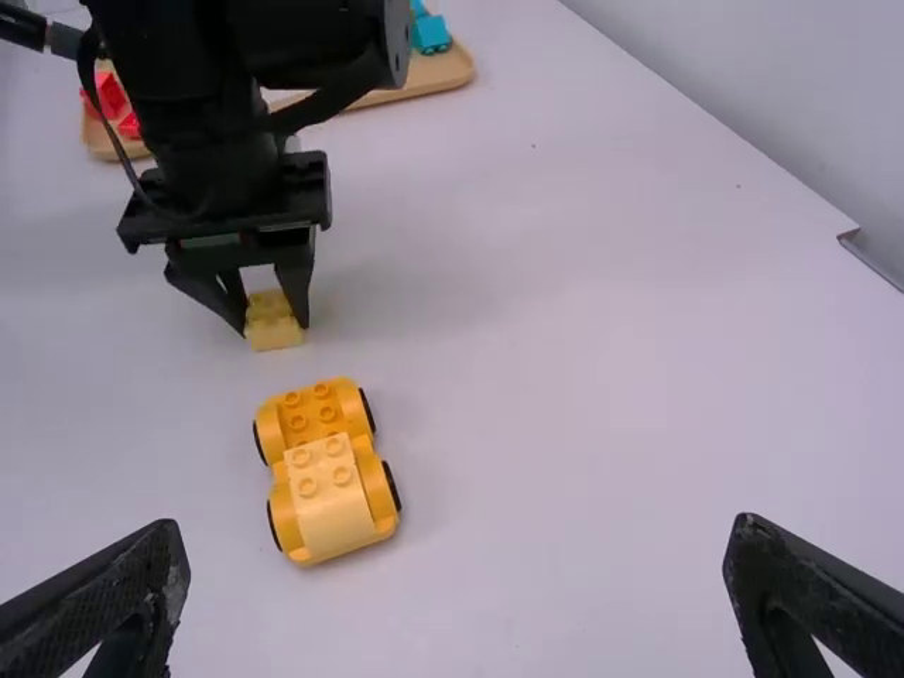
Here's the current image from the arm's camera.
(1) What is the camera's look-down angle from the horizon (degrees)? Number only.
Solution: 51
